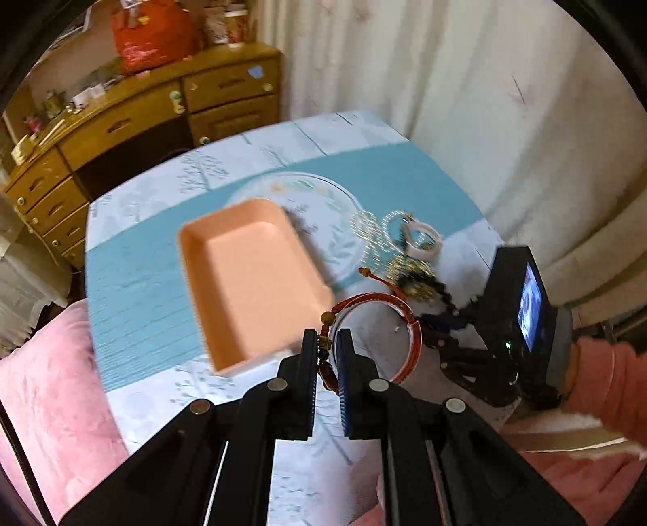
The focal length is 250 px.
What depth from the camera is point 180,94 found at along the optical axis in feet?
1.80

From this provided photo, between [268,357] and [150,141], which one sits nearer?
[268,357]

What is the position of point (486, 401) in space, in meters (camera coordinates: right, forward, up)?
(0.143, 0.160, -0.110)

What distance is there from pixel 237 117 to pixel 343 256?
2.575 ft

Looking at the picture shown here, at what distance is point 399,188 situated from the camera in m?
0.39

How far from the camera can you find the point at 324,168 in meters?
0.39

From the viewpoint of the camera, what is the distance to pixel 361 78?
475 millimetres

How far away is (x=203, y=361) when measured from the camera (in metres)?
0.24

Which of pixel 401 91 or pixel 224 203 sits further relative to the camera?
pixel 401 91

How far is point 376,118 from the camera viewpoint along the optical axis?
1.638 ft

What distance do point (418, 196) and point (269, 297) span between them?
0.30m

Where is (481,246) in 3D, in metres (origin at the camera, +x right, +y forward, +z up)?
(0.272, 0.360, 0.048)

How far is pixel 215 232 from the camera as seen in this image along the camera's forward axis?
0.971 feet

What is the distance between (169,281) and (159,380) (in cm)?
12.3

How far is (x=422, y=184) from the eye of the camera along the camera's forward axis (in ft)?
1.33

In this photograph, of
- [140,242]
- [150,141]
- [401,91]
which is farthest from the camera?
[150,141]

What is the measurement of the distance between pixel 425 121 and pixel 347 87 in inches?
9.09

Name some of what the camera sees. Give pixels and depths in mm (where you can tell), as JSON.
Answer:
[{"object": "empty peach tray", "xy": [251, 279], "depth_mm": 286}, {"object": "curtain", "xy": [465, 101], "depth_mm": 297}, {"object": "red cord bracelet", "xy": [408, 314]}, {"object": "wooden dresser", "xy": [134, 121], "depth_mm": 524}]
